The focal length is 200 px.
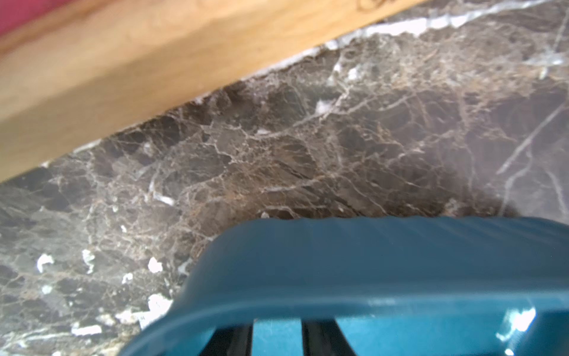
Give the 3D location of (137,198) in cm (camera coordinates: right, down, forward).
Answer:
(-7.4, 1.0, 10.5)

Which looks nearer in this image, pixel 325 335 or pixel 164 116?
pixel 325 335

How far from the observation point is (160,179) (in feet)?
0.337

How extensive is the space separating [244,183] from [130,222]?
66 mm

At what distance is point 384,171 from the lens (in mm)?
107

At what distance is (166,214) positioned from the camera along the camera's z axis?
10.8cm

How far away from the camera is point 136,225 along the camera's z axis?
109 millimetres

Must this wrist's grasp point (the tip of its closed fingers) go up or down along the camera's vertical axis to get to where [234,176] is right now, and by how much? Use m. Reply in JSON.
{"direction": "up", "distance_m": 0.051}

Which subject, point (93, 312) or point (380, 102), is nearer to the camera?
point (380, 102)

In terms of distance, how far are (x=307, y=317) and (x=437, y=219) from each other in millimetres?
95

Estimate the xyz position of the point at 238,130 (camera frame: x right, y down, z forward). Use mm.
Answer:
(-19, -21, 98)

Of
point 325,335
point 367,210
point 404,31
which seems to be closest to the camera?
point 325,335

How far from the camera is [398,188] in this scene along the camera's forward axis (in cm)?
11.0

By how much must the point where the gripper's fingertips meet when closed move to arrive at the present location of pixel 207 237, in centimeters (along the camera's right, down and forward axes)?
(-4.0, -1.9, 1.8)

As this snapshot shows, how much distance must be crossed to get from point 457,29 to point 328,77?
0.061 meters

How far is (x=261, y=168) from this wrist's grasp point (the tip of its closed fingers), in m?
0.056

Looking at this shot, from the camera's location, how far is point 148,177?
0.335 ft

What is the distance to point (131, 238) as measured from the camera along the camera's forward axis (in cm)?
11.1

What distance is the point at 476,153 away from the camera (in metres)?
0.106

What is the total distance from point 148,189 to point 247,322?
0.078m

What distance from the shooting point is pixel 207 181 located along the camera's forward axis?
10.4cm

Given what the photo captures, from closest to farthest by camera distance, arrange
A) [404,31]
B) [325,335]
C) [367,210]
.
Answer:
[325,335] < [404,31] < [367,210]

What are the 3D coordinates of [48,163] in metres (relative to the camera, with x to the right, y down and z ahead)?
(-0.113, -0.007, 0.098)

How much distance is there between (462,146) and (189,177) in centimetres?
14.4

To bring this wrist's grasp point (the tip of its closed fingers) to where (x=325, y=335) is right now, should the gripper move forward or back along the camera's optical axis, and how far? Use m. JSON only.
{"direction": "back", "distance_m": 0.033}

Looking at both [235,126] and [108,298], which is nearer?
[235,126]
